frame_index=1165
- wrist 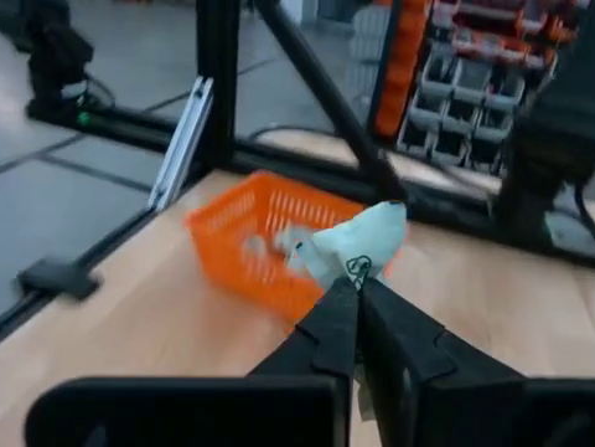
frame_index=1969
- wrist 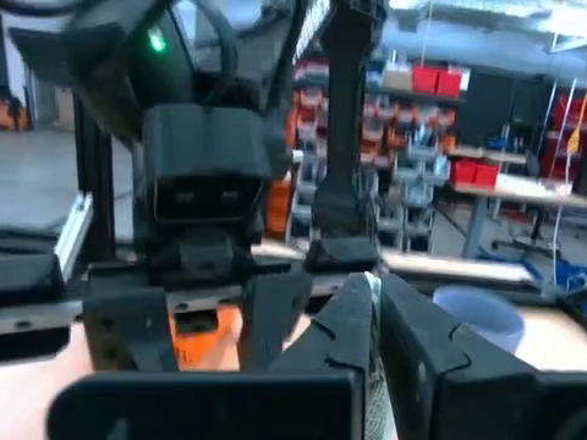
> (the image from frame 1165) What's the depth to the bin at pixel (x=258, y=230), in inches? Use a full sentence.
The bin at pixel (x=258, y=230) lies at roughly 15.1in from the camera.
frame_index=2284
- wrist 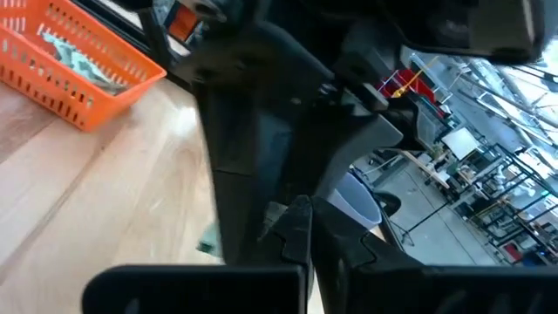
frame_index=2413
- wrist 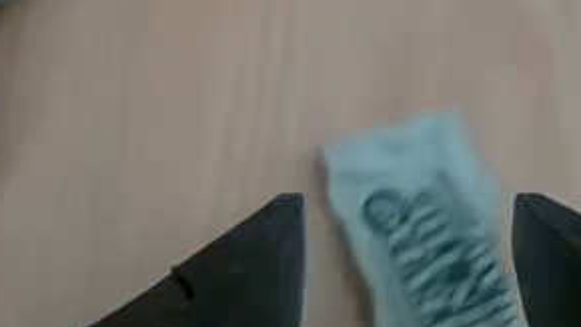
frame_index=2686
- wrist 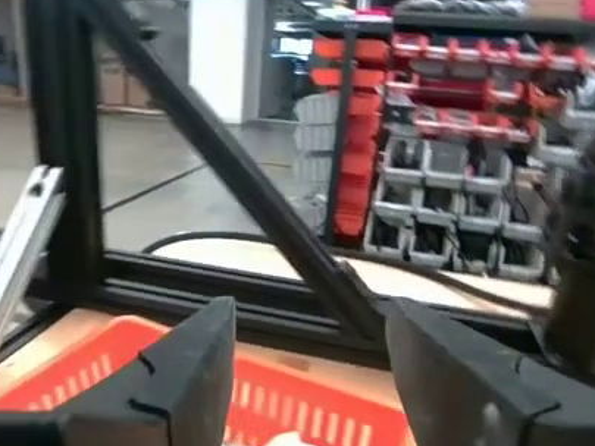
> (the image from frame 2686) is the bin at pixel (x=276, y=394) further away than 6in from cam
yes
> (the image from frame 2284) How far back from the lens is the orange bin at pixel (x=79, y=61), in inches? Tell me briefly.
The depth of the orange bin at pixel (x=79, y=61) is 11.5in.
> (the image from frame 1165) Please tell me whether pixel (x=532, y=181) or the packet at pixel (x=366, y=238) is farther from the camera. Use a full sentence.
Between the packet at pixel (x=366, y=238) and pixel (x=532, y=181), the one that lies farther from the camera is pixel (x=532, y=181).
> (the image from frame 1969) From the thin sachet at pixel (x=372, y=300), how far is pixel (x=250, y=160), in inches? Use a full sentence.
The distance separating the thin sachet at pixel (x=372, y=300) and pixel (x=250, y=160) is roughly 3.7in.
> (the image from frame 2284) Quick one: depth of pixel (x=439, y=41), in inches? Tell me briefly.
The estimated depth of pixel (x=439, y=41) from the camera is 4.2in.
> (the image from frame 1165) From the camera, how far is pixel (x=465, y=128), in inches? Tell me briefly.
Pixel (x=465, y=128) has a depth from the camera of 76.3in.
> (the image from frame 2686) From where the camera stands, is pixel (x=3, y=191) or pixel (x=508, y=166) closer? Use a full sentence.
Between pixel (x=508, y=166) and pixel (x=3, y=191), the nearer to the camera turns out to be pixel (x=508, y=166).
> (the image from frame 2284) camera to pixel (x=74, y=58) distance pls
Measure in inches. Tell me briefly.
The distance between the lens and pixel (x=74, y=58) is 11.4in.
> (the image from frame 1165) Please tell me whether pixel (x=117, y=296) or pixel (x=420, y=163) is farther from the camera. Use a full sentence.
Of pixel (x=117, y=296) and pixel (x=420, y=163), the camera is farther from pixel (x=420, y=163).
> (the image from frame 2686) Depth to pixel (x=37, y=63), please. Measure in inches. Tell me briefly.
In camera coordinates, pixel (x=37, y=63) has a depth of 11.6in.
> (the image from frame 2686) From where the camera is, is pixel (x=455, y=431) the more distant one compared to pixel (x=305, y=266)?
no
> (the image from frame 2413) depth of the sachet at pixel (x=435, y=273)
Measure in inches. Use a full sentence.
Seen from the camera, the sachet at pixel (x=435, y=273) lies at a depth of 4.6in.
